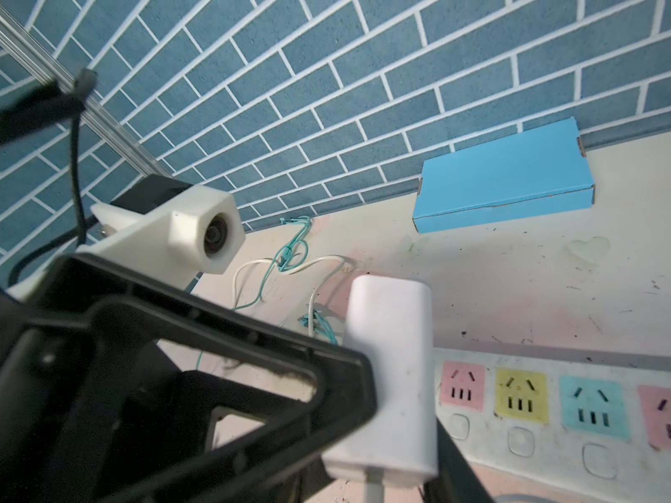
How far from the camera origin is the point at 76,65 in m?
0.56

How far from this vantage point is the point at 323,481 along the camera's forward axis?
0.09 metres

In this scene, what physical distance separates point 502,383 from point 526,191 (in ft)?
0.70

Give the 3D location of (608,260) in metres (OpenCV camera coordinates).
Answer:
(0.263, 0.008, 0.253)

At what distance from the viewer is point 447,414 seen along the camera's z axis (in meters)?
0.22

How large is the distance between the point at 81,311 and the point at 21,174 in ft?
2.25

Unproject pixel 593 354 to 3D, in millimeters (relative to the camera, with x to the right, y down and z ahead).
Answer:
(213, 79, 215)

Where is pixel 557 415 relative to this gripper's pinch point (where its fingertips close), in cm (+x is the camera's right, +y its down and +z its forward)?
(14.6, 5.2, 8.8)

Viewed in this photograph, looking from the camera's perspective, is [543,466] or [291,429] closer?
[291,429]

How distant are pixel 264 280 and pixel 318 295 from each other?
0.477ft

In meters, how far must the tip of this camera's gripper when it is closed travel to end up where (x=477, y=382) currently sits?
0.17

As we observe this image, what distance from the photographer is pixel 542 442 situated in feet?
0.58

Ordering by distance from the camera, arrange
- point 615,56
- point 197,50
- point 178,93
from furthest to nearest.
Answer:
point 178,93, point 197,50, point 615,56

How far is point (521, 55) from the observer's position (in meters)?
0.33

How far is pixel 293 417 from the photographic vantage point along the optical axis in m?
0.06

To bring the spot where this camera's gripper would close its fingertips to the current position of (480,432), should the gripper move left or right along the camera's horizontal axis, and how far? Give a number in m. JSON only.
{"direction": "right", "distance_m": 0.100}

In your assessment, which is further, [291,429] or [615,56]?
[615,56]

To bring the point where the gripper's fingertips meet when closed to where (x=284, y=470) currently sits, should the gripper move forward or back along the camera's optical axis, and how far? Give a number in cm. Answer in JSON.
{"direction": "back", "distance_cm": 3.5}

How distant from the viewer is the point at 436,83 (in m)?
0.38

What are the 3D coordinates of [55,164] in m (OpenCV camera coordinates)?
(-0.518, -0.150, 0.573)

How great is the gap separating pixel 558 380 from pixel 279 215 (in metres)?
0.60

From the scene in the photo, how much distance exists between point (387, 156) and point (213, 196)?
402 mm

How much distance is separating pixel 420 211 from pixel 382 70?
0.612 feet

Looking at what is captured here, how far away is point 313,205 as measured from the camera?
2.039ft

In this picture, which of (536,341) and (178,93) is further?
(178,93)

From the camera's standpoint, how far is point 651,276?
22.7cm

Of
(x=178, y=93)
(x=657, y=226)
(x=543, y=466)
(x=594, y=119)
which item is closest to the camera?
(x=543, y=466)
